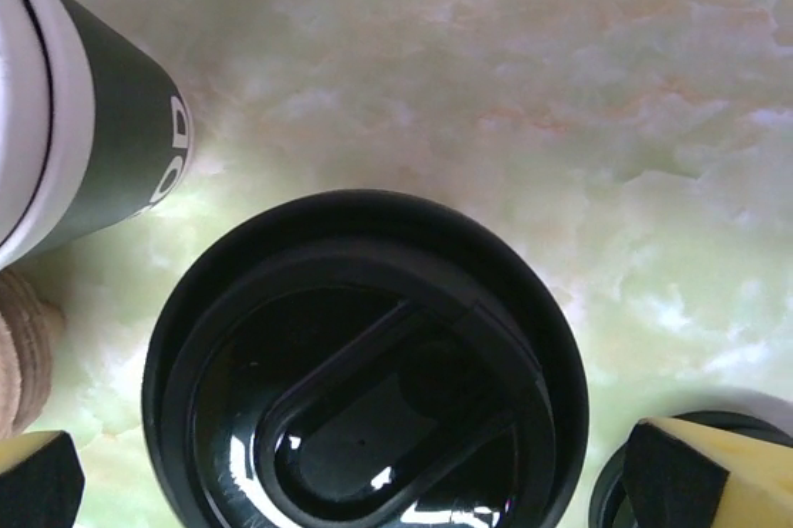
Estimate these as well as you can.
### Reading the picture as a north-up map, is the lid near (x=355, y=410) further north than the cup?
(A) no (B) yes
(A)

### Which edge of the image, right or left, is the gripper closer to than the cup is?
(A) right (B) left
(A)

### From the camera's view, is it false that the cup is to the left of the gripper?
(A) yes (B) no
(B)

